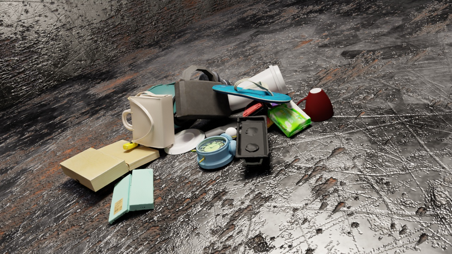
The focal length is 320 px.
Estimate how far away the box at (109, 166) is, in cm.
112.6
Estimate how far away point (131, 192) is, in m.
0.93
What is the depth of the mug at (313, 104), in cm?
104.3
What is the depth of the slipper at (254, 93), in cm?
107.5
